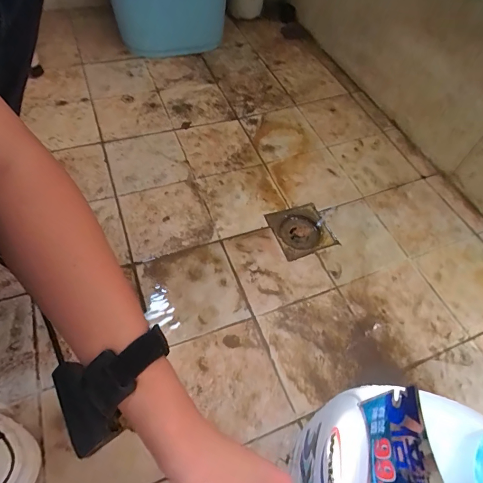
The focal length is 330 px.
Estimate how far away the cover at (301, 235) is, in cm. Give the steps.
Opposite edges: (264, 215), (339, 244)
True size ≈ 15.0 cm
Size in pixels = sqrt((339 - 264)^2 + (244 - 215)^2) = 80 px
Depth = focal length * true size / size in pixels = 330 * 15.0 / 80 = 61.9 cm
